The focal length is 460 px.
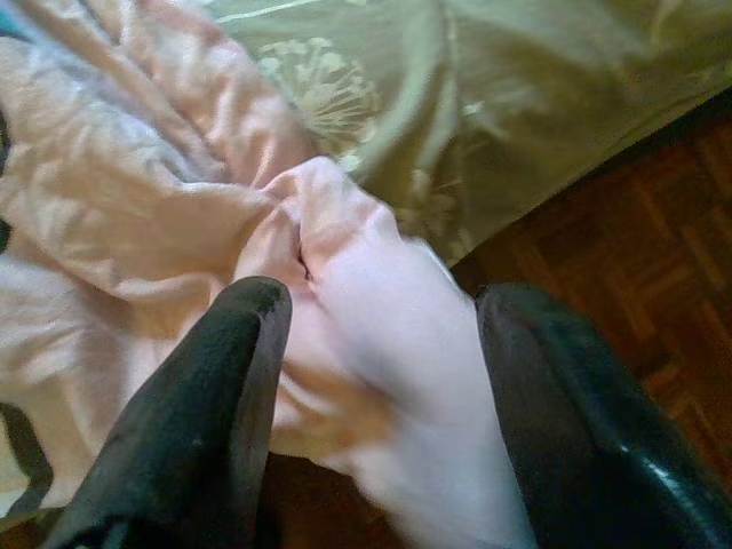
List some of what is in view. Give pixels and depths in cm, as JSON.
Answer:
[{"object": "blanket", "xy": [356, 287], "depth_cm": 19.8}]

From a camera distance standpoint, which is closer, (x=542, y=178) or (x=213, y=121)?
(x=213, y=121)

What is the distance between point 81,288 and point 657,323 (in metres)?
1.00

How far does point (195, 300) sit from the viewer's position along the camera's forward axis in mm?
206

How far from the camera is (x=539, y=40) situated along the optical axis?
29.5cm

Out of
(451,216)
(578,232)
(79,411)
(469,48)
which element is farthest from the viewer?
(578,232)

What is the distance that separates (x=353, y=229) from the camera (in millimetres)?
214

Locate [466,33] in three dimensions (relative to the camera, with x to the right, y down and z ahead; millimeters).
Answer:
(66, -148, 279)

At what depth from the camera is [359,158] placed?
0.26 m

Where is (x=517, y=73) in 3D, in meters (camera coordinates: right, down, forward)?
(0.104, -0.131, 0.296)

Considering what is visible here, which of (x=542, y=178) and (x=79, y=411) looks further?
(x=542, y=178)

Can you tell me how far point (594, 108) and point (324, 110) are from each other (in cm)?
21.9

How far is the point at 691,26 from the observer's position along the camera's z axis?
1.133 ft

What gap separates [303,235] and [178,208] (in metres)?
0.06

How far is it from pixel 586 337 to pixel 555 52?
0.30 metres

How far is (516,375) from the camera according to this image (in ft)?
0.27

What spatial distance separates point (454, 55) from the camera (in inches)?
10.93

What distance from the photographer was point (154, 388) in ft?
0.21
